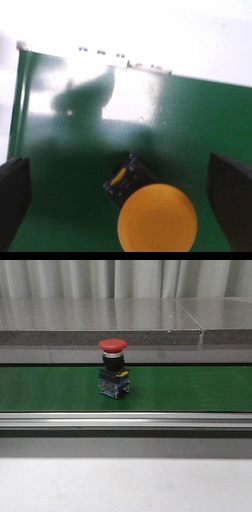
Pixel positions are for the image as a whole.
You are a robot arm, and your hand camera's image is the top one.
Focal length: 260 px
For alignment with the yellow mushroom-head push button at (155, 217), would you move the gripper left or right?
I'm going with right.

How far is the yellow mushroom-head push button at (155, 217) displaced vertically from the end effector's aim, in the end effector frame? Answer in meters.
0.006 meters down in the wrist view.

